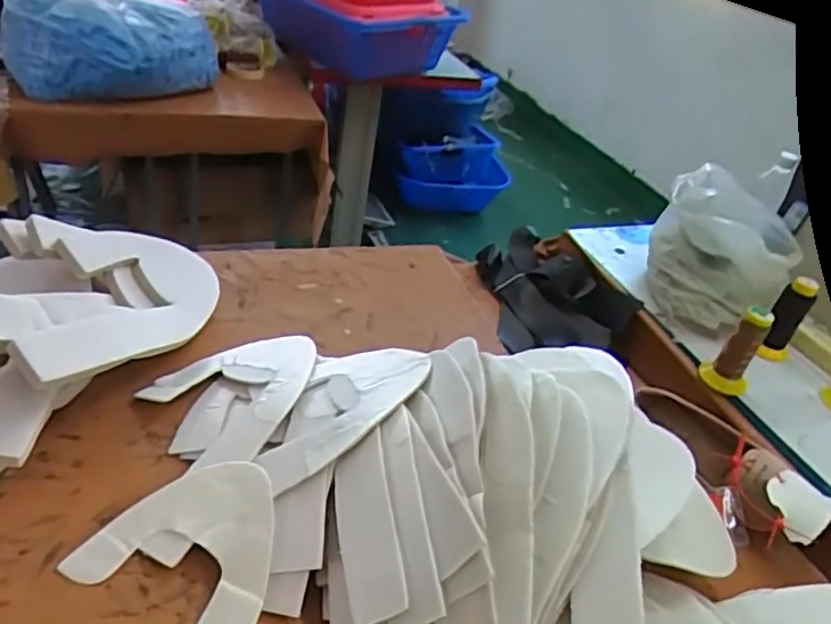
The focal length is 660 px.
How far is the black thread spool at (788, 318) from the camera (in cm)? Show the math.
Endpoints: (809, 277), (765, 359)
Actual span ≈ 13.1 cm
Span in pixels = √((809 - 765)² + (359 - 277)²) = 93 px
Distance = focal length · actual span / span in pixels = 660 · 13.1 / 93 = 93.0 cm
